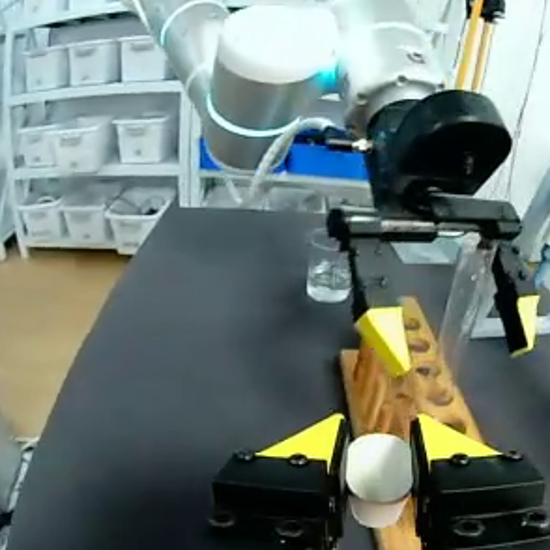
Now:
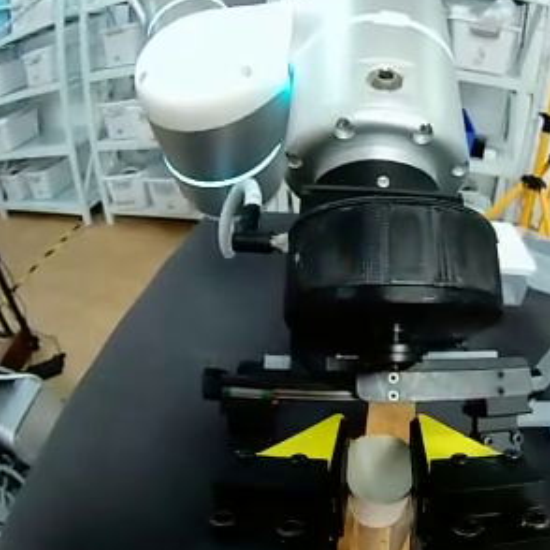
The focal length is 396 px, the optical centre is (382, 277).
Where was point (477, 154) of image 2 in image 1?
hidden
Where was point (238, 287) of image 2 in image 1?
[216, 261]
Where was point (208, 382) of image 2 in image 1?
[333, 216]
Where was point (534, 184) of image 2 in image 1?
hidden
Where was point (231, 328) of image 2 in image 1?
[221, 289]
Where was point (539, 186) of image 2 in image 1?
hidden
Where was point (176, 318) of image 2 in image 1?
[166, 287]
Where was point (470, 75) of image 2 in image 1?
hidden
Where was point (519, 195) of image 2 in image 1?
hidden
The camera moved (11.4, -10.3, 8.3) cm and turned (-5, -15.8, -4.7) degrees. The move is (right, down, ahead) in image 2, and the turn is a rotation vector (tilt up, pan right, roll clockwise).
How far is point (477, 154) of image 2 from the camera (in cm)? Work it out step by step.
Match in image 1: hidden, so can't triangulate
Estimated depth ≈ 180.0 cm
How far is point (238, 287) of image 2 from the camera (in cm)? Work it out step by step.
Match in image 1: (216, 261)
Lens distortion: too large to triangulate
Estimated depth ≈ 52.2 cm
